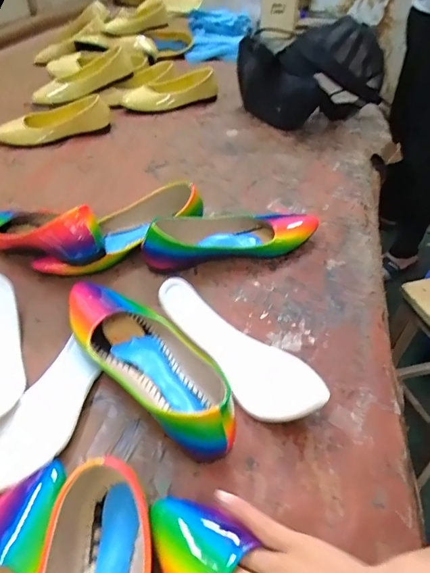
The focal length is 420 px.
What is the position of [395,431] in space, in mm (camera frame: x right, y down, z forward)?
(171, 137, 400)

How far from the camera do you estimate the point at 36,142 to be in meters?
0.878

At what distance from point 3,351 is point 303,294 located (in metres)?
0.359

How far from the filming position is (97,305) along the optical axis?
478 mm

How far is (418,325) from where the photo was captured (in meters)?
0.854

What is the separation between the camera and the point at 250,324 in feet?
1.630

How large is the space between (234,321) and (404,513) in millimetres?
249

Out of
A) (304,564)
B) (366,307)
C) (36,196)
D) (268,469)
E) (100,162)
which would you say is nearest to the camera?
(304,564)

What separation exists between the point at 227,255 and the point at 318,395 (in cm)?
25.2

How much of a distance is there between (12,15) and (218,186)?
4.592 feet

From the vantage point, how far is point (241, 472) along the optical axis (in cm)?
37.3

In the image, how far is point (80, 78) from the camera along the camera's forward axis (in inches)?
38.05

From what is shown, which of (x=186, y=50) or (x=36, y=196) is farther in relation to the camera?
(x=186, y=50)

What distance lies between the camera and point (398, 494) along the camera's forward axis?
358mm

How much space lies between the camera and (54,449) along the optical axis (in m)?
0.363

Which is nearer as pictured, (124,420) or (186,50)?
(124,420)

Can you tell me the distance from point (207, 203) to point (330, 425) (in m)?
0.439

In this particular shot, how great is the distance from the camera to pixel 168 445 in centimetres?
38.4

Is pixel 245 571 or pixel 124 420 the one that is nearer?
pixel 245 571

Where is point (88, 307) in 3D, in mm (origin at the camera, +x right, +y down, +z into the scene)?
(-142, 23, 475)

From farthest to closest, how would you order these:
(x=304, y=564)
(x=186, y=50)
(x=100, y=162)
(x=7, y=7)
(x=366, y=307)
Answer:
(x=7, y=7)
(x=186, y=50)
(x=100, y=162)
(x=366, y=307)
(x=304, y=564)

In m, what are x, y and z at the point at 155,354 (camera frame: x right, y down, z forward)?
(-0.064, 0.073, 0.451)

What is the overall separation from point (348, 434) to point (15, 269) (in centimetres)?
45.5
